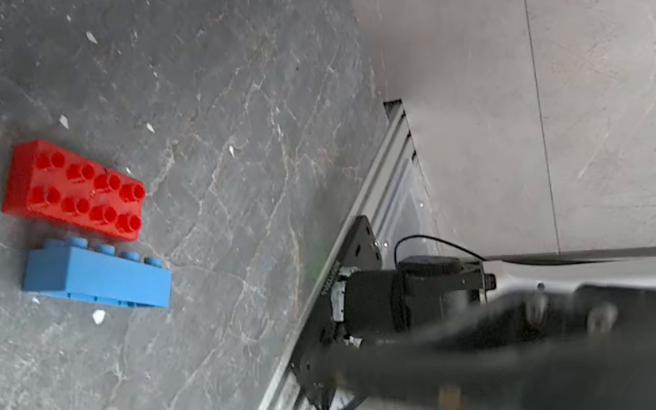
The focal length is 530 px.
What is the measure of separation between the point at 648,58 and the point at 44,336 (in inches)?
25.93

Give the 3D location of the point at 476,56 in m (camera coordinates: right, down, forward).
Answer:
(0.187, -0.173, 0.686)

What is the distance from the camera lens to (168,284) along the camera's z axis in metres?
0.289

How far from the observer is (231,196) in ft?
1.304

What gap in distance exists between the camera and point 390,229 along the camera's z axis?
2.172 ft

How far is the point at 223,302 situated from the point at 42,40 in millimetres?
190

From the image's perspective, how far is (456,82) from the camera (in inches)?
28.02

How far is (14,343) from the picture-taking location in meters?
0.244

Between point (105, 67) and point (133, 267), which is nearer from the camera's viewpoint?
point (133, 267)

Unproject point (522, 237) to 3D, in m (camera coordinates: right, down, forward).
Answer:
(0.295, 0.047, 0.812)

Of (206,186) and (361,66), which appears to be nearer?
(206,186)

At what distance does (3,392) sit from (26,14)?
0.170m

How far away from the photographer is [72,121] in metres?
0.284

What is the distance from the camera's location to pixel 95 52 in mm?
302

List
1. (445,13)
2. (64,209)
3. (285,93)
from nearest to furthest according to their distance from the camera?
(64,209) → (285,93) → (445,13)

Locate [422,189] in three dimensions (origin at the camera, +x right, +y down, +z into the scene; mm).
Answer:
(140, -20, 792)

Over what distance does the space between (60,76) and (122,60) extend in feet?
0.146

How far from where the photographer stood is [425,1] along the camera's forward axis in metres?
0.668

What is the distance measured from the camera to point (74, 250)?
243 mm

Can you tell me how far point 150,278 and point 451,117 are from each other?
0.553 m

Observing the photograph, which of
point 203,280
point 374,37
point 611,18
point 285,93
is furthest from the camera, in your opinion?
point 374,37

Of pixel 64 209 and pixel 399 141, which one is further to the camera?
pixel 399 141

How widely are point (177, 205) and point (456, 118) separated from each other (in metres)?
0.491
